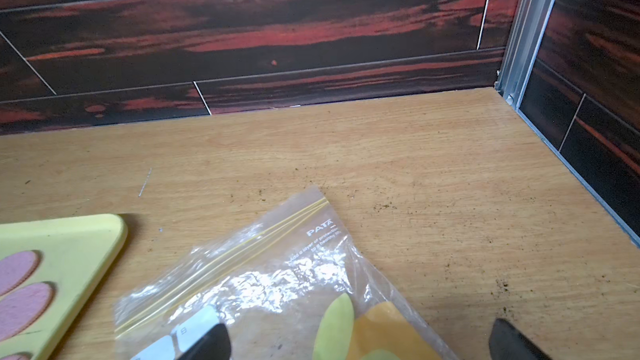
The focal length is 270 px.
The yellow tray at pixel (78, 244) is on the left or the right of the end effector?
left

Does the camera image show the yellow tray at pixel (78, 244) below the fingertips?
no

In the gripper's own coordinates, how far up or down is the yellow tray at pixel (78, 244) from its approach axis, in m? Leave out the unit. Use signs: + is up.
-0.07

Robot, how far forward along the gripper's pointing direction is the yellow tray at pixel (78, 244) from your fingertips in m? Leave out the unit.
0.14

